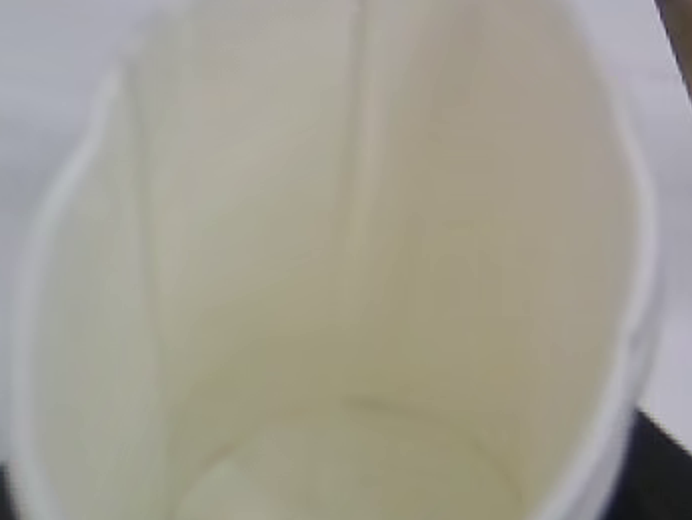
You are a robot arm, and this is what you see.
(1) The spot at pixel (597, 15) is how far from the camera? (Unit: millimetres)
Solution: 421 millimetres
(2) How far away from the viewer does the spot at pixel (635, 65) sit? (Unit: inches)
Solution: 15.5 inches
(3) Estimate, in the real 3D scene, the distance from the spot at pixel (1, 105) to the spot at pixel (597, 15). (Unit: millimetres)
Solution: 252 millimetres
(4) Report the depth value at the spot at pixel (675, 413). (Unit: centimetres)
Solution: 26.2 centimetres
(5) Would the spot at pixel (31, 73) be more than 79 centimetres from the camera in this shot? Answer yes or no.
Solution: No
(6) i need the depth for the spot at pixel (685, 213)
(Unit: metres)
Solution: 0.327 metres
